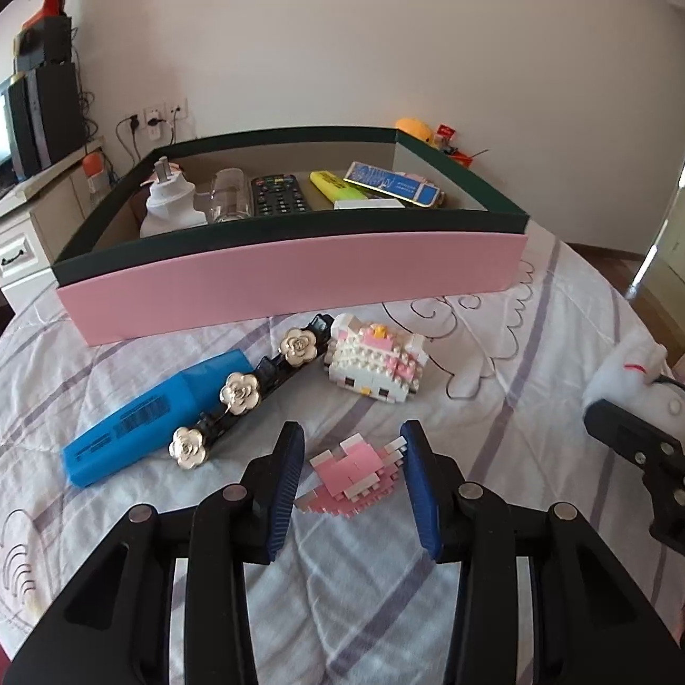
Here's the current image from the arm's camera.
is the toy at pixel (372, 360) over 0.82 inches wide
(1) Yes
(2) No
(1) Yes
